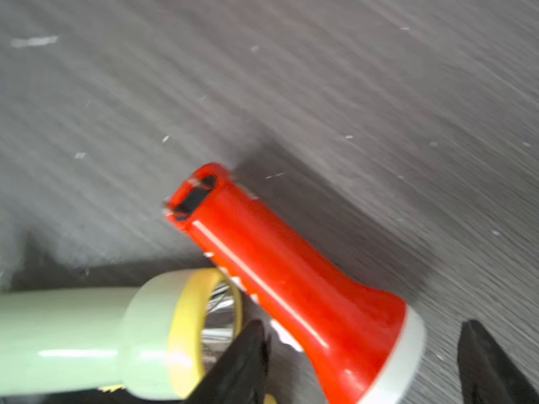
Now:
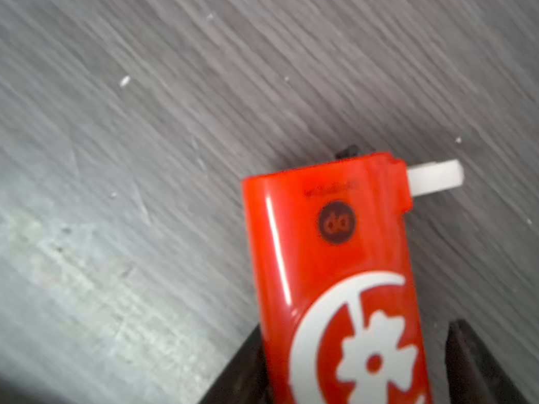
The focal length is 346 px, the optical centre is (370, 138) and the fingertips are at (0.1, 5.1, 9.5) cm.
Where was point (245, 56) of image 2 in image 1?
[224, 114]
